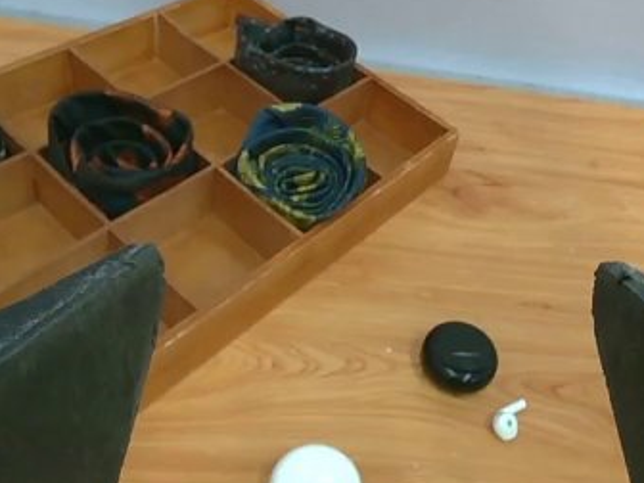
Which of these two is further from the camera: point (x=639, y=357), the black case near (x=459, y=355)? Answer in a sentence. That would be the black case near (x=459, y=355).
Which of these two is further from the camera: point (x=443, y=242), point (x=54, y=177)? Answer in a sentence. That would be point (x=443, y=242).
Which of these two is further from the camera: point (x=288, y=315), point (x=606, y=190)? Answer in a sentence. That would be point (x=606, y=190).
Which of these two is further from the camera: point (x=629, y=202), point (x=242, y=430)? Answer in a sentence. That would be point (x=629, y=202).
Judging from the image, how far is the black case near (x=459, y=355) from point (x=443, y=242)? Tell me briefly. Approximately 11.4 centimeters.
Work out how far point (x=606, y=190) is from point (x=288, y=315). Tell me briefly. Roughly 30.9 centimeters.
